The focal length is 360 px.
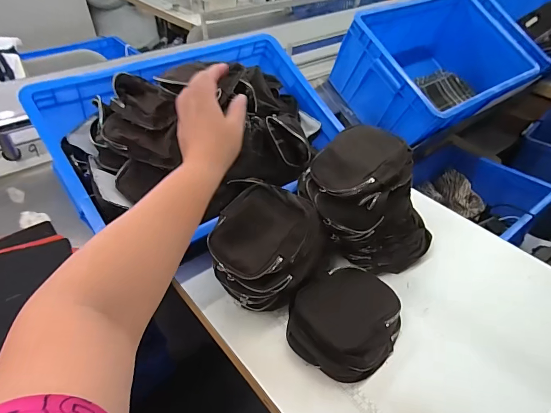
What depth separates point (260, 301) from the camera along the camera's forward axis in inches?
20.67

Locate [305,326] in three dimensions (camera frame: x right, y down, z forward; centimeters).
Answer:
(4.1, 16.7, 47.5)

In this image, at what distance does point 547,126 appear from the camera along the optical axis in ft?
5.559

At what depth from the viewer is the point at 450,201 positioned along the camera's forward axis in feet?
3.879

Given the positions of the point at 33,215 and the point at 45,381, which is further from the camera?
the point at 33,215

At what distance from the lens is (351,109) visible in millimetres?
1094

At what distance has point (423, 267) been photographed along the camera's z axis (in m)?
0.611

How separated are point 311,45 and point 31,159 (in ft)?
2.813

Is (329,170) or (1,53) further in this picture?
(1,53)

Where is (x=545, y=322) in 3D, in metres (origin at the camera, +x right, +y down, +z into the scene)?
(0.420, 0.182, 0.544)

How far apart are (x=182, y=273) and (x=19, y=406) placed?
0.415 metres

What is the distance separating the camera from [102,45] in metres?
1.811

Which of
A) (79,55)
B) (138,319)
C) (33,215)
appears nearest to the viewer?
(138,319)

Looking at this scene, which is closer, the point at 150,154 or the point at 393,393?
the point at 393,393

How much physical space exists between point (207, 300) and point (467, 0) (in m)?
1.209

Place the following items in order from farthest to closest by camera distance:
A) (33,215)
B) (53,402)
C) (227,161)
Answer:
(33,215) > (227,161) > (53,402)

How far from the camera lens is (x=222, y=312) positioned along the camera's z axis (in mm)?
537

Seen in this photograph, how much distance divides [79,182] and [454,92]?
109.2 cm

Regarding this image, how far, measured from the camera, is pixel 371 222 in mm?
546

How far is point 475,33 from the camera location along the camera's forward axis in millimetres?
1205

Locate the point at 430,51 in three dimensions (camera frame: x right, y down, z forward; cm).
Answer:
(53.0, -52.1, 130.0)

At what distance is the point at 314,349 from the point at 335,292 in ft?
0.317

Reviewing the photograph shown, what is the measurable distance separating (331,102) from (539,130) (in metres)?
1.206
